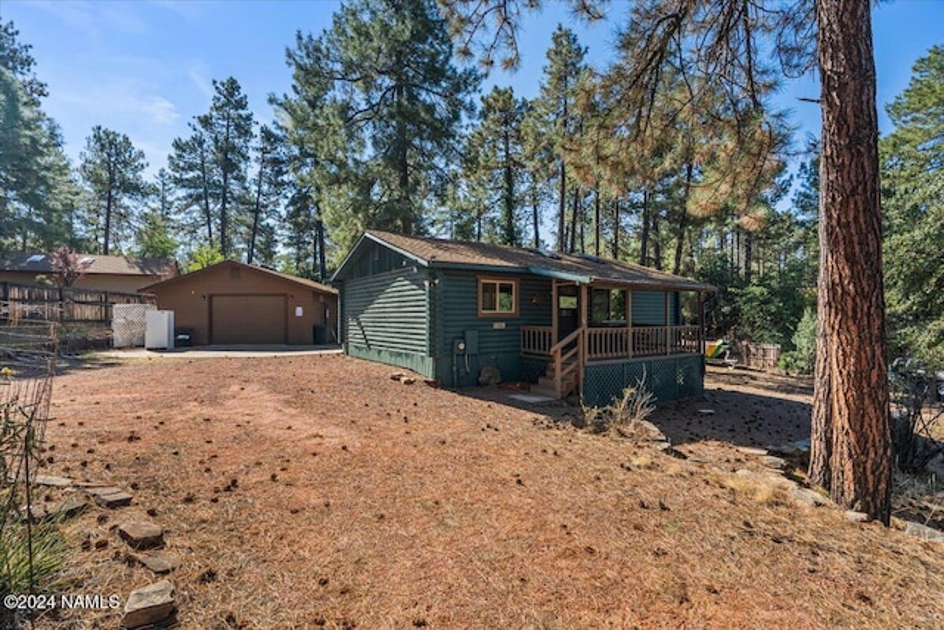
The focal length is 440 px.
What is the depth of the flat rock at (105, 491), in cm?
363.4
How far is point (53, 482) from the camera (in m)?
3.662
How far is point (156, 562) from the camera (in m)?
2.715
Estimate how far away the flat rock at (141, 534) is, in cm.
293.4
